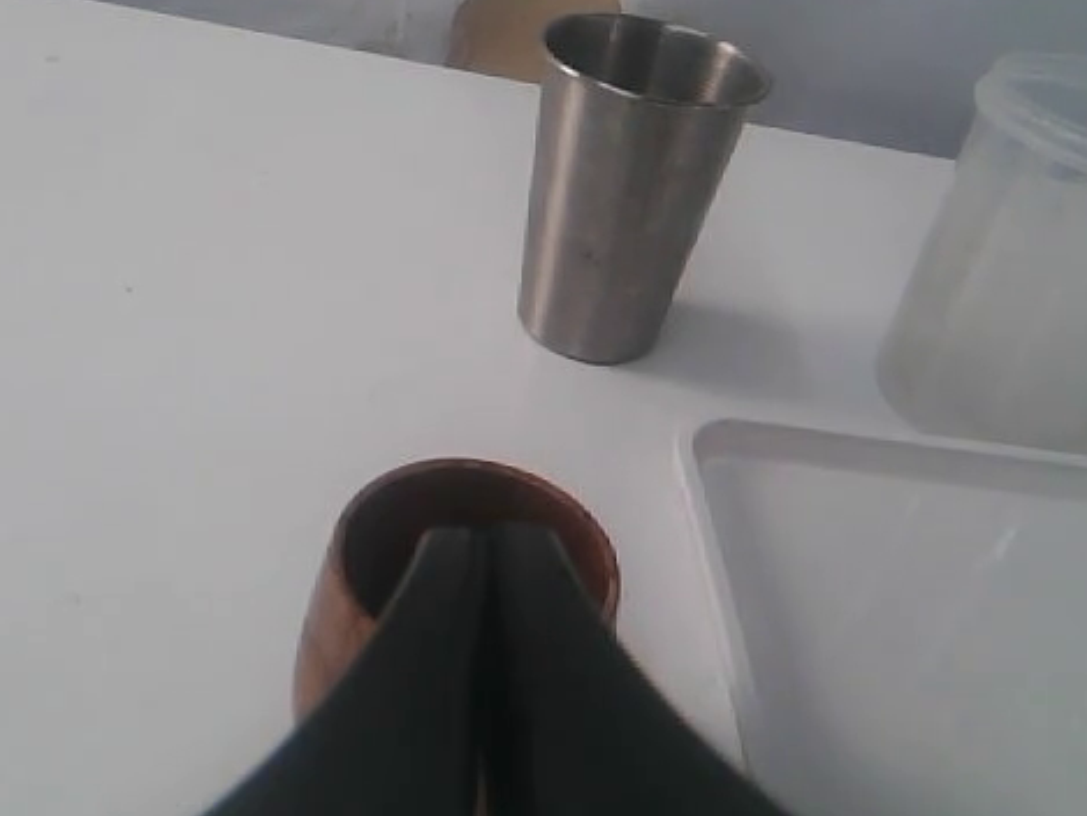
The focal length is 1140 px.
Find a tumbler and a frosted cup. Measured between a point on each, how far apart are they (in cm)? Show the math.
Tumbler: at (629, 188), depth ~ 41.8 cm
Frosted cup: at (1053, 260), depth ~ 41.9 cm
Offset in the image plane ~ 15.6 cm
Depth offset = 41.9 - 41.8 = 0.1 cm
Total distance = sqrt(offset in the image plane**2 + depth offset**2) = sqrt(15.6**2 + 0.1**2) = 15.6 cm
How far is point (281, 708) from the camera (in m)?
0.310
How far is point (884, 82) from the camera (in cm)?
77.5
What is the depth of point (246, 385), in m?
0.427
